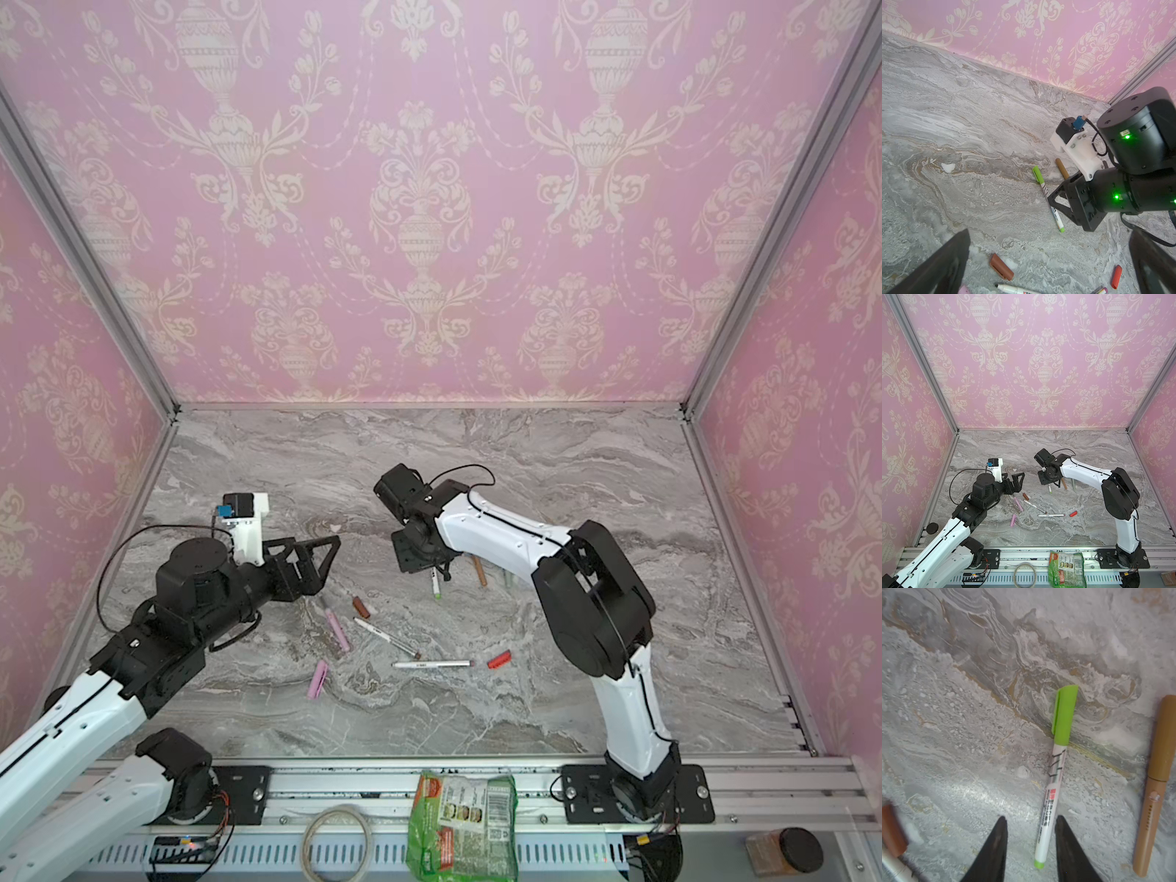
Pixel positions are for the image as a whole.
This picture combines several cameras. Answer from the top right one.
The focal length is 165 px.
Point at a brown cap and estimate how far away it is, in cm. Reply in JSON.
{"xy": [1002, 266], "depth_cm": 24.5}
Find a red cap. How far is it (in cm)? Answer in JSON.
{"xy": [1116, 277], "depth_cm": 33.7}
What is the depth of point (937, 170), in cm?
27.7
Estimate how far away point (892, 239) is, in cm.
20.8
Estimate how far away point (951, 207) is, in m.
0.260
